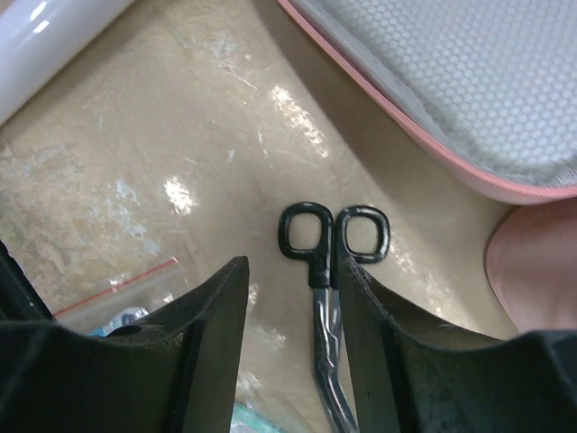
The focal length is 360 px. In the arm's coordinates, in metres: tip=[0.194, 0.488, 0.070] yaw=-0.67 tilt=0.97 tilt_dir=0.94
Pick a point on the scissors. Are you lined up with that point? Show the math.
Scissors: pixel (321, 257)
Where the gripper would land if lowered vertically: (298, 262)
Offset right in the picture ≈ 0.013 m
Offset up in the picture ≈ 0.004 m
Picture right, in the arm's axes = (cos(yaw), sin(yaw)) = (cos(-0.67), sin(-0.67)) = (0.784, -0.621)
Picture up, in the arm's axes = (-sin(yaw), cos(yaw)) = (0.621, 0.784)
Move = offset right × picture right + offset up × picture up = 0.013 × (0.784, -0.621) + 0.004 × (0.621, 0.784) = (0.013, -0.005) m
New position = tip + move = (0.194, 0.488) + (0.013, -0.005) = (0.207, 0.483) m
Length of the move = √(0.013² + (-0.005)²) = 0.014 m
Lined up (within 0.02 m)? 0.014 < 0.02, so yes
